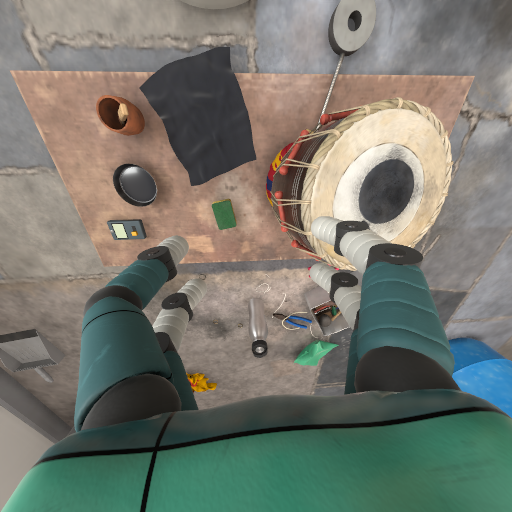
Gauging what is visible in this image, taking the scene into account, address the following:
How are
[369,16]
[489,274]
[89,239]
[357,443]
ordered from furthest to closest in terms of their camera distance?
[489,274] > [89,239] > [369,16] > [357,443]

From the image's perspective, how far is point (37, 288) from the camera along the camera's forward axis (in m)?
0.789

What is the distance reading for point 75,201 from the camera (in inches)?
24.49

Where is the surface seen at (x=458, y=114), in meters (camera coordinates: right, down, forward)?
(0.611, -0.427, 0.570)

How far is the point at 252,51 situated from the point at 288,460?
2.343ft

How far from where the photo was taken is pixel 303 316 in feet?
3.195

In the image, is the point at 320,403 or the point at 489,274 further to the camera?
the point at 489,274

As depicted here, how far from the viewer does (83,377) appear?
4.5 cm

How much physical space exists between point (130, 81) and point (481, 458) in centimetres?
75.2

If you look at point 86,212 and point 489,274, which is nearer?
point 86,212

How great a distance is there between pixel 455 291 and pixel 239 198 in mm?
1169

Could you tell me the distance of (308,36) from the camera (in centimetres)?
47.5

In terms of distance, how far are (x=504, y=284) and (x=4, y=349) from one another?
2534mm

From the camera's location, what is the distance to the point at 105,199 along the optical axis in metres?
0.625

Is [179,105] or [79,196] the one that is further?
[79,196]

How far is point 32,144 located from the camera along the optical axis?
0.548m

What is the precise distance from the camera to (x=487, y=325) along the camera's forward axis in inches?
43.71

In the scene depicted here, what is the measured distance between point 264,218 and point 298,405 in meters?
0.679

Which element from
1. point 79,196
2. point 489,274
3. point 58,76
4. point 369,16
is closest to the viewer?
point 369,16

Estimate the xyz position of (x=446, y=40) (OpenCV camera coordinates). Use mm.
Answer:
(499, -564, 495)

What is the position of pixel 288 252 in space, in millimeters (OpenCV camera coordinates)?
(132, -14, 769)

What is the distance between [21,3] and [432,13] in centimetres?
96.3

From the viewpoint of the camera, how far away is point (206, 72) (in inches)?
19.20
